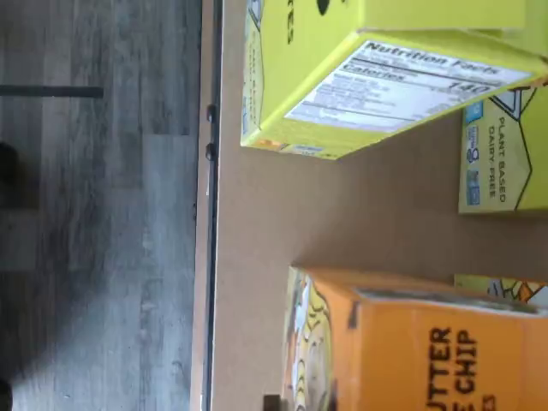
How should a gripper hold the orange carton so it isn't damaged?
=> Grip opposite sides gently, without crushing it.
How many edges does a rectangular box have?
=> Twelve edges.
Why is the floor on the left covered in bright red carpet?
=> It isn't; it's grey, wood-look flooring.
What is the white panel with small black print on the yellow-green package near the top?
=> It is a nutrition facts label printed on a food box.
Give the range difference of the spot at pixel (434, 191) relative to the lime-green Apple Pie box near (342, 77).
=> 13.0 cm.
distance from camera to the tan shelf board near (257, 214)?
=> 25.0 cm.
